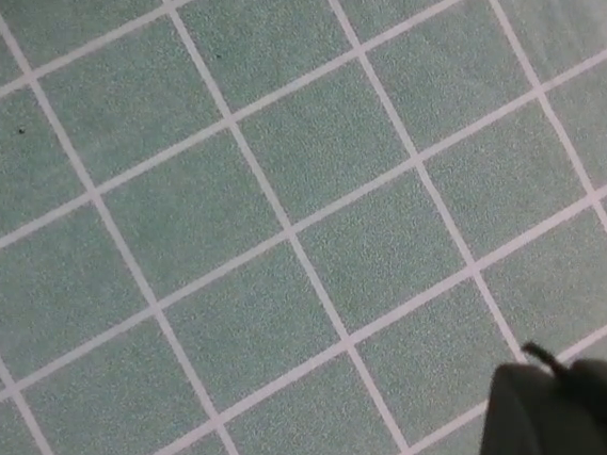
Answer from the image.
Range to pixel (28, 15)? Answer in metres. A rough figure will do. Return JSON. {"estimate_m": 0.28}
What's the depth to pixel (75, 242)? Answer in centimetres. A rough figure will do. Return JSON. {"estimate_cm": 28}
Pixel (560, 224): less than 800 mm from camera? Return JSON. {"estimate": true}
